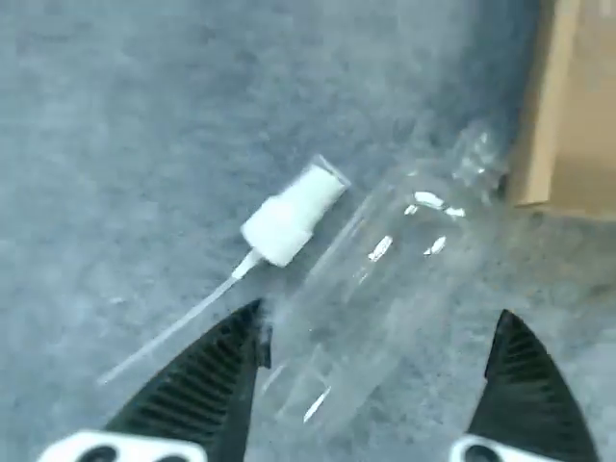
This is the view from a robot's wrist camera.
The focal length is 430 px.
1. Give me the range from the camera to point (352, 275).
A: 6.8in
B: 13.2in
A
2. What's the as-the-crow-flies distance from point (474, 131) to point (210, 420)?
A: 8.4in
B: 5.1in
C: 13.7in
B
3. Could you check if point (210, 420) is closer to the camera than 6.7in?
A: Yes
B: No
A
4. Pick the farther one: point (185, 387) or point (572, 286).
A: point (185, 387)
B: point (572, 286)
B
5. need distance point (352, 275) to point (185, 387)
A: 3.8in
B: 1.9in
A
